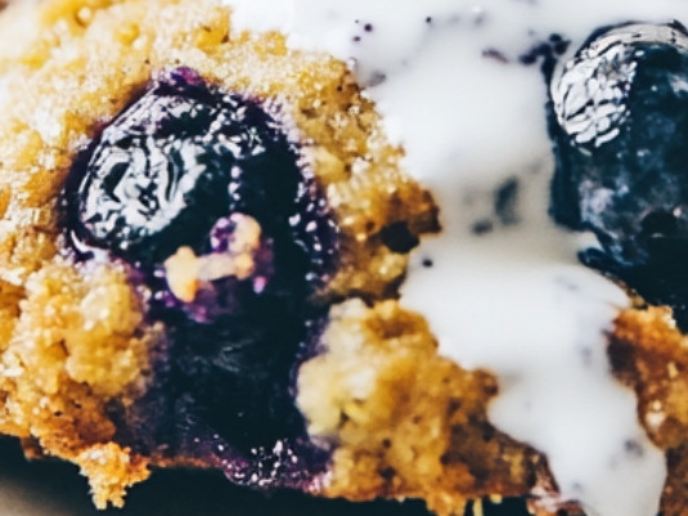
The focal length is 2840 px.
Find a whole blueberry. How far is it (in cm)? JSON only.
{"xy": [660, 156], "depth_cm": 17.2}
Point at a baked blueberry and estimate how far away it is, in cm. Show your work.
Location: (212, 267)
Edges: (172, 72), (259, 483)
Size in pixels = √((259 - 172)² + (483 - 72)²) = 420 px
True size ≈ 2.6 cm
Distance = focal length × true size / size in pixels = 2840 × 2.6 / 420 = 17.6 cm
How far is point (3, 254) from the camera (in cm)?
17.8
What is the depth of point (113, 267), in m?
0.175
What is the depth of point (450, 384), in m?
0.172
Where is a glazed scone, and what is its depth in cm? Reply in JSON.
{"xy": [372, 212], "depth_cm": 17.5}
